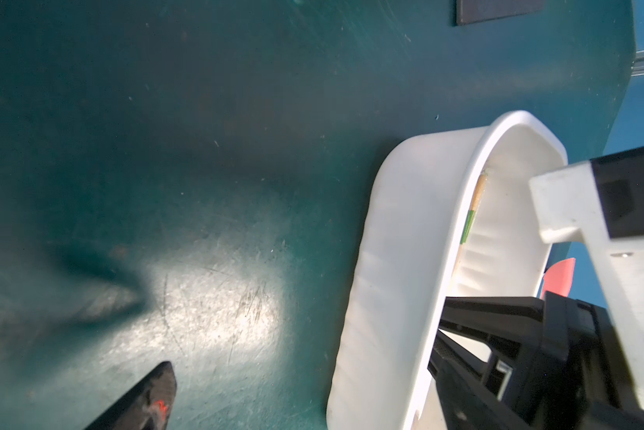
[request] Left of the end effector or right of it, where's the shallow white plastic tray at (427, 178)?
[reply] right
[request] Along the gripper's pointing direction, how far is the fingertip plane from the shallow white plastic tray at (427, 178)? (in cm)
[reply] 5.7
